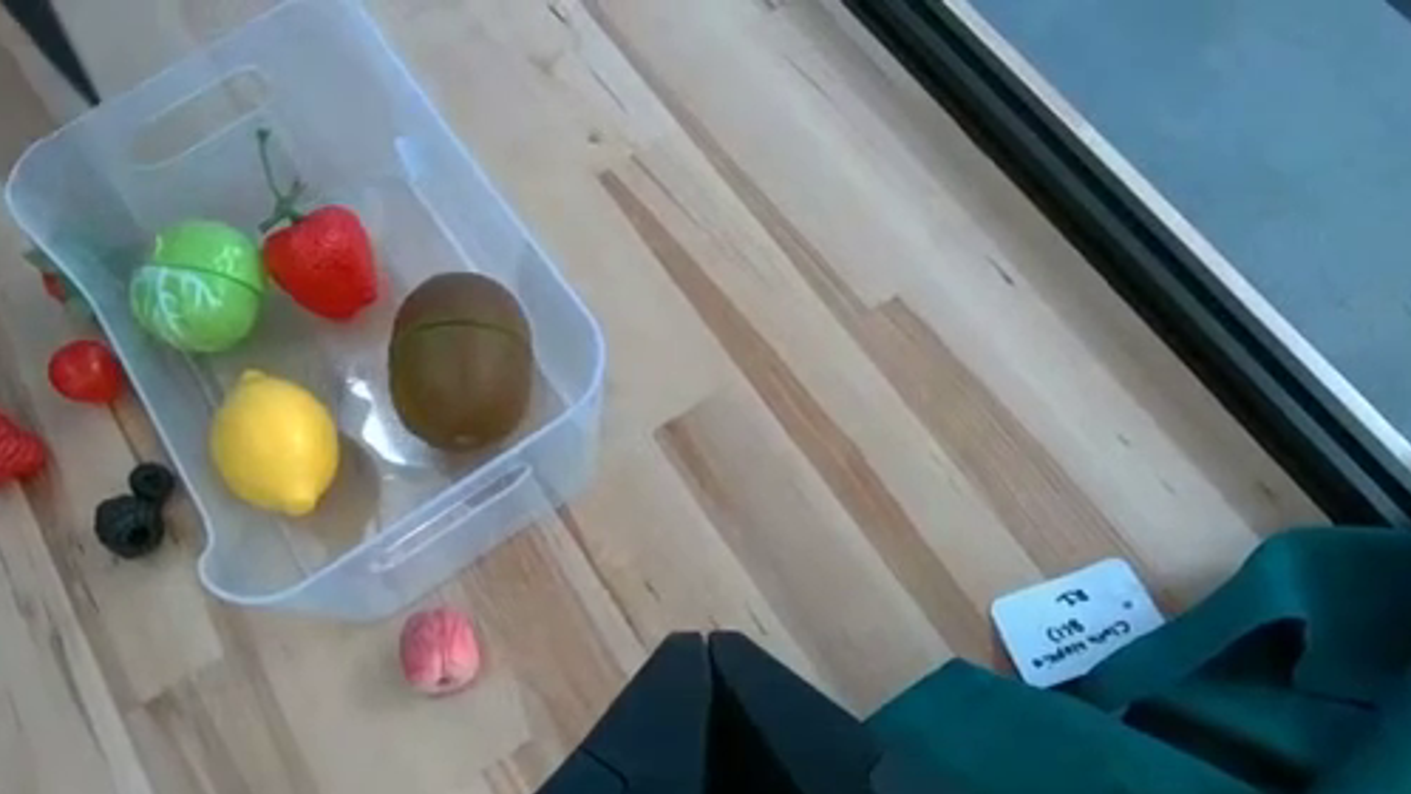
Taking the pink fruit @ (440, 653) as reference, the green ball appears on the left side in the photo.
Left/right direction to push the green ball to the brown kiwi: right.
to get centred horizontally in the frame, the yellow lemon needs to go right.
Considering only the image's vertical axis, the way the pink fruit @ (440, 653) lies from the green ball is down.
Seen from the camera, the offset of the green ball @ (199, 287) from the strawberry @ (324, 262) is 1.8 inches to the left, 0.4 inches down and 0.2 inches back.
